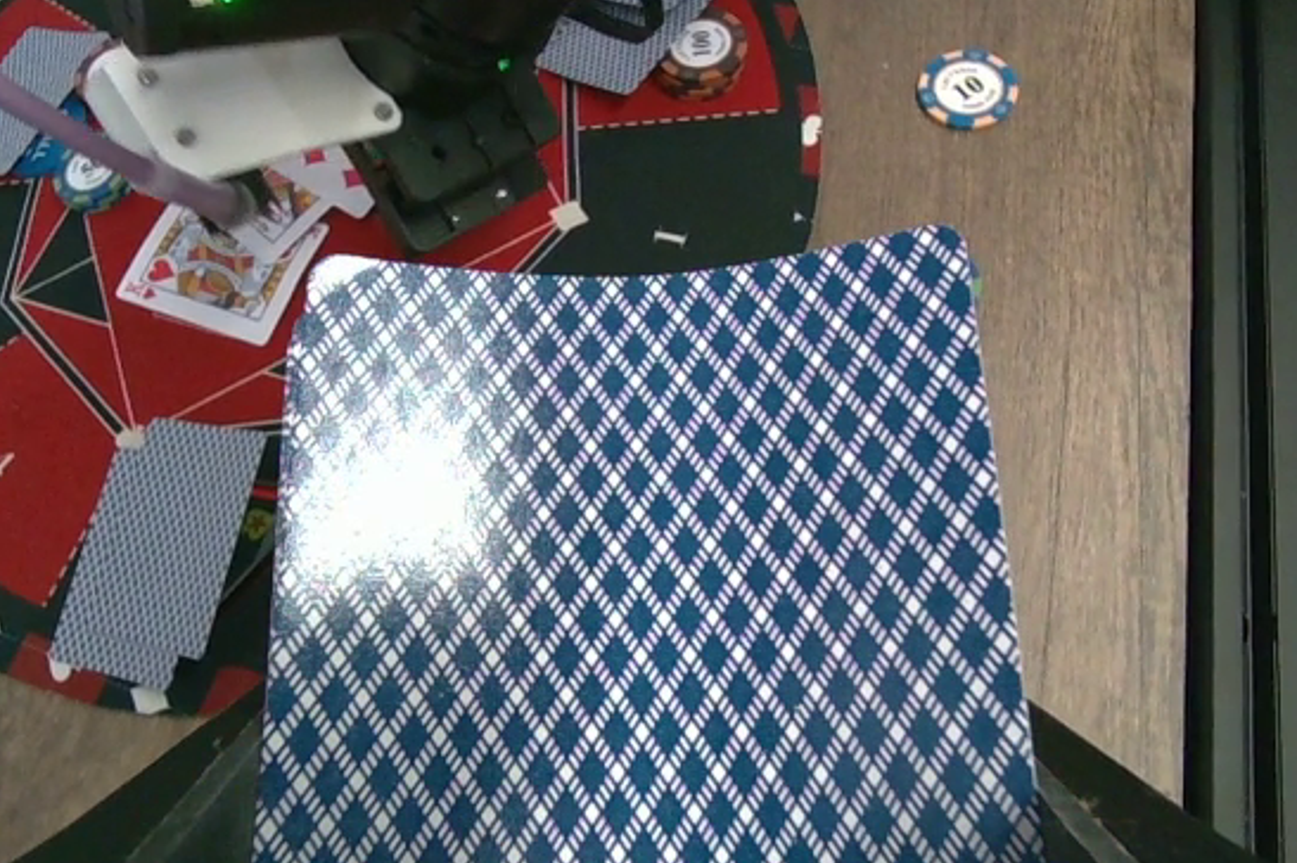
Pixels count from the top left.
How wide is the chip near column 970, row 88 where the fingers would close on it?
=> ~4.0cm
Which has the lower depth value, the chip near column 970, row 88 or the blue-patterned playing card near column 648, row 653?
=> The blue-patterned playing card
